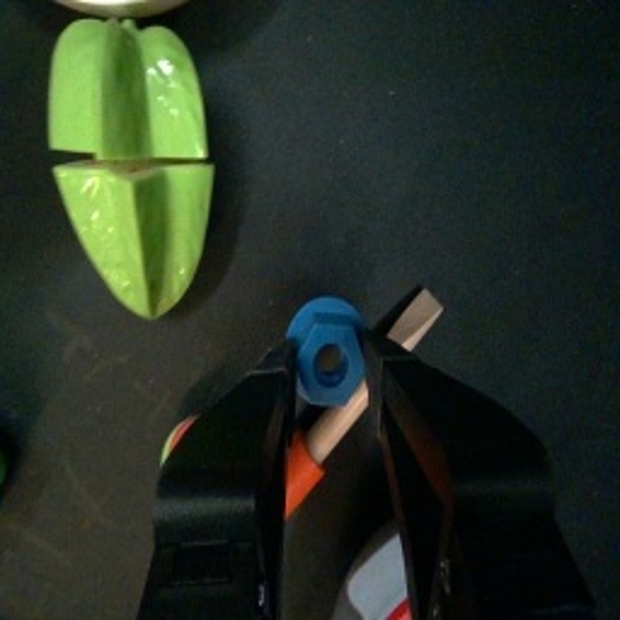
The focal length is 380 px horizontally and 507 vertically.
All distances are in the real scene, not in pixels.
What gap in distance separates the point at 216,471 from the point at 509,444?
0.187 feet

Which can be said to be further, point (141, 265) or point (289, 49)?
point (289, 49)

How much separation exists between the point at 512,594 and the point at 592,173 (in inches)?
6.69

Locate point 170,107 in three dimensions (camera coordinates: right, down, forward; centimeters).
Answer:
(-4.3, -4.7, 11.7)

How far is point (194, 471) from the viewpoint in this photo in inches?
2.87

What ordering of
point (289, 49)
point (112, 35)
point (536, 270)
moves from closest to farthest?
point (112, 35) → point (289, 49) → point (536, 270)

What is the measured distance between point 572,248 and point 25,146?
239mm

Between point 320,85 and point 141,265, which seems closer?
point 141,265

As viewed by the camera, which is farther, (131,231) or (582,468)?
(582,468)

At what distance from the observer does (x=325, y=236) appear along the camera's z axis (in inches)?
6.48

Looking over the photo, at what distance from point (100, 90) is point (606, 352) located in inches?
9.07

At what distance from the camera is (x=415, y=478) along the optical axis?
0.360 feet

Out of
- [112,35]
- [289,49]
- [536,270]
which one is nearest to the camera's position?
[112,35]

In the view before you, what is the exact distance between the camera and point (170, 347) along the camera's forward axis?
0.534ft

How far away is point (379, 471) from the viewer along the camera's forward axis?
184 mm

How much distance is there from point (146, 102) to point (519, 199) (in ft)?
0.51

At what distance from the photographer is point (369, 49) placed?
0.16 metres

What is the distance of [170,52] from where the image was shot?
0.379 ft

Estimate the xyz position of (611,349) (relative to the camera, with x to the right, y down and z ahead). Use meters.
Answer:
(0.151, 0.014, 0.188)

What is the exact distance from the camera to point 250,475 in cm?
7.2

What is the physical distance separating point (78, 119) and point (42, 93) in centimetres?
5.4

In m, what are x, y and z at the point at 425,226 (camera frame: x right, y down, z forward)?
(0.051, -0.028, 0.169)

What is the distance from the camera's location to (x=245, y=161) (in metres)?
0.16
